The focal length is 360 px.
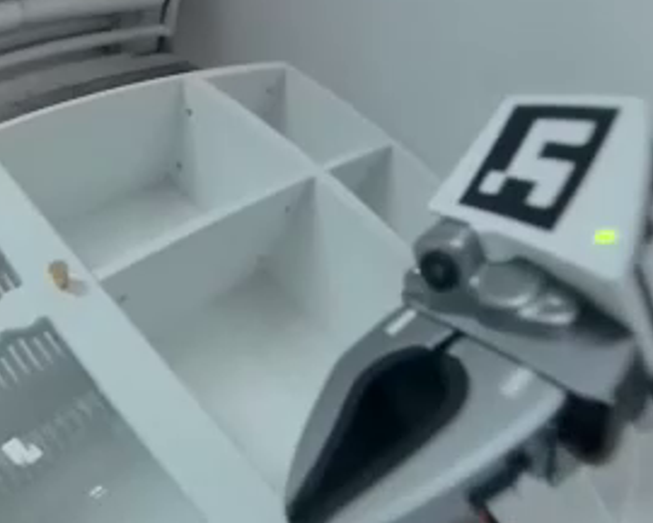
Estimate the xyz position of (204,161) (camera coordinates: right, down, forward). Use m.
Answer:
(-0.246, -0.224, 0.772)

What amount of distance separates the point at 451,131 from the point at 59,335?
43.48 inches

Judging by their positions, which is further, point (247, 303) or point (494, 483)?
point (247, 303)

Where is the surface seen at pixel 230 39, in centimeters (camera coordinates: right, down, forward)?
(-29.7, -85.5, 134.7)

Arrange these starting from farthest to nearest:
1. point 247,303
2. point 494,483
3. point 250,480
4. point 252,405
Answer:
point 247,303 > point 252,405 > point 250,480 > point 494,483

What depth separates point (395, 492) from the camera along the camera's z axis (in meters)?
0.12

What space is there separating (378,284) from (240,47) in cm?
113.1

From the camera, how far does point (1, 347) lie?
9.00 inches

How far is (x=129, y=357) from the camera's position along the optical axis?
0.27m

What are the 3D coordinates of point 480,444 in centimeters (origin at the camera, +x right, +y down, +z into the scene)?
(5.7, 5.8, 12.1)

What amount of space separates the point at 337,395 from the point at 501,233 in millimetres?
97

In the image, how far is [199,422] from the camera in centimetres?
26.8

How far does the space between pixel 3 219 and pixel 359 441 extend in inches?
15.75

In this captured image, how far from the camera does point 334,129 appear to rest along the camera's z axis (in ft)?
3.09

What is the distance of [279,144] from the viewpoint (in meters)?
0.67

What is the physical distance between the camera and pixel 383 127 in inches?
47.14

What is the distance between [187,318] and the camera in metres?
0.63

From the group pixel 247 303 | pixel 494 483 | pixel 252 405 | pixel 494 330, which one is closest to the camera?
pixel 494 483

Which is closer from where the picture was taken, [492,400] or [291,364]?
[492,400]

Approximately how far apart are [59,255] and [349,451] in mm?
323

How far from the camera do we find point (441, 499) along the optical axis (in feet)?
0.38

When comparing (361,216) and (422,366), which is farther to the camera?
(361,216)

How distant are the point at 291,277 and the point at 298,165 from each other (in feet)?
0.73
